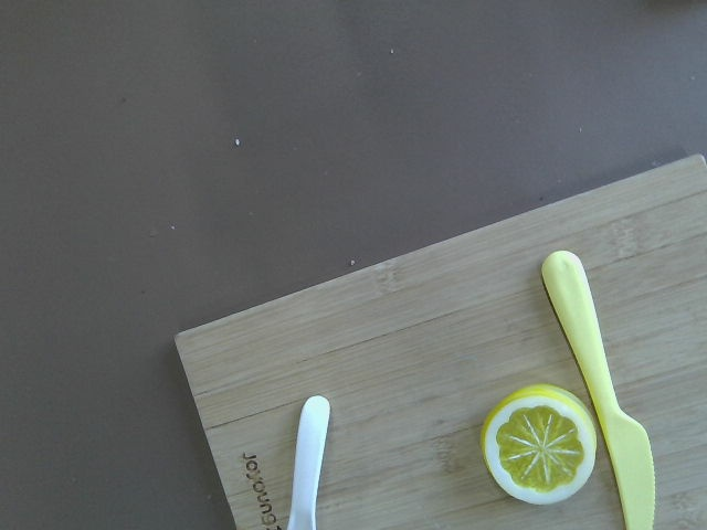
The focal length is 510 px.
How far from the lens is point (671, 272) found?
0.280 m

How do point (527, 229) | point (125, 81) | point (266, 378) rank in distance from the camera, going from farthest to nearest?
point (125, 81) > point (266, 378) > point (527, 229)

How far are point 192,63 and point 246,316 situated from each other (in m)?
0.172

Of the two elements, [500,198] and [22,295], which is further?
[22,295]

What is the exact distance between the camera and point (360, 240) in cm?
32.3

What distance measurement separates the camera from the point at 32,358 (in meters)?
0.362

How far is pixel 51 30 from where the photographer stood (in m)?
0.355

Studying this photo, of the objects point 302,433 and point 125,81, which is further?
point 125,81

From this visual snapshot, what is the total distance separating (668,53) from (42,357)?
0.449m

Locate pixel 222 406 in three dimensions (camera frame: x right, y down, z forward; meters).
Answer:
(-0.084, 0.091, 0.323)

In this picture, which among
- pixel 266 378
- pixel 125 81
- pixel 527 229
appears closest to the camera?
pixel 527 229

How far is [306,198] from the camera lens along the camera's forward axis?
328 millimetres

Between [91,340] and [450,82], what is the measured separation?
0.968 ft

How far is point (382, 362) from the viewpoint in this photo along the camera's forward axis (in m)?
0.306

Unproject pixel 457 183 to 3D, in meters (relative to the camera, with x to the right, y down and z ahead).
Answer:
(0.063, -0.049, 0.313)

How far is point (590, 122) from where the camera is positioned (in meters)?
0.301

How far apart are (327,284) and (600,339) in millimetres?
158

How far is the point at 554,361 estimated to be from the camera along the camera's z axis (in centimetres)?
29.0

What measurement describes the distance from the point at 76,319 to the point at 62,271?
3.6 cm

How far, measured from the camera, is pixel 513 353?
0.294 m

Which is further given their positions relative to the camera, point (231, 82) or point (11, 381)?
point (11, 381)

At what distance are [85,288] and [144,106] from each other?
13.2 centimetres

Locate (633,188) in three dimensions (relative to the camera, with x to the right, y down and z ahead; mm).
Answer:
(154, -42, 283)
